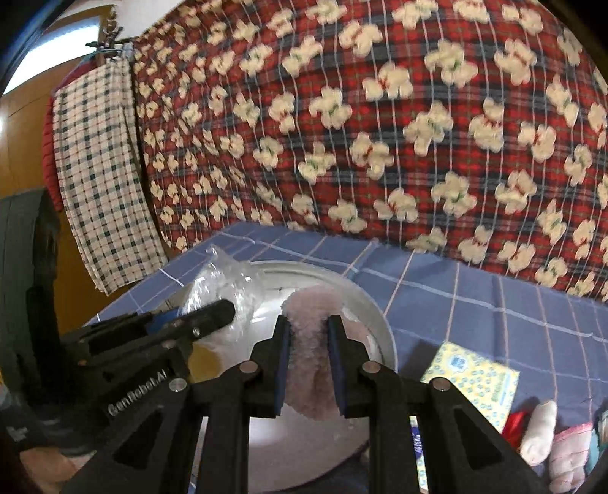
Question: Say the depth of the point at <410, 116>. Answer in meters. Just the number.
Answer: 0.263

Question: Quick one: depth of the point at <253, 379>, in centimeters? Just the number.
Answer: 7.2

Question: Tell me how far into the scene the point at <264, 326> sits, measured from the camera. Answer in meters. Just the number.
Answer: 0.280

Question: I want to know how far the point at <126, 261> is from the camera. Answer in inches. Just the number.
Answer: 30.7

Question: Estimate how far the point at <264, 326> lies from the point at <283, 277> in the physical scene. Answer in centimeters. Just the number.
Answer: 6.9

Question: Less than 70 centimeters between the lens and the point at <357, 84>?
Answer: Yes

